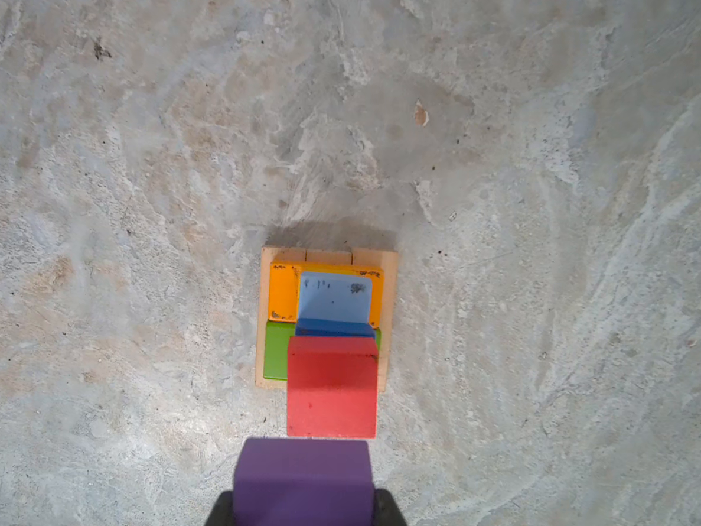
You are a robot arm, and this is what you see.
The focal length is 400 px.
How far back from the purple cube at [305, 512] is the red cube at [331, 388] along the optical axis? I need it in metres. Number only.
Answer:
0.051
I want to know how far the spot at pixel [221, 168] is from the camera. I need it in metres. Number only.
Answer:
0.220
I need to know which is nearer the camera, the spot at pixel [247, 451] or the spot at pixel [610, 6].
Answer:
spot at pixel [247, 451]
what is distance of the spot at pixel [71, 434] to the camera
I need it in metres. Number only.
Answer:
0.227
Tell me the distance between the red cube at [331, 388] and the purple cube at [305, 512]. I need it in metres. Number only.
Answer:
0.052
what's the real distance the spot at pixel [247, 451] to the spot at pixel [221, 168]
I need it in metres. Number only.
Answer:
0.167
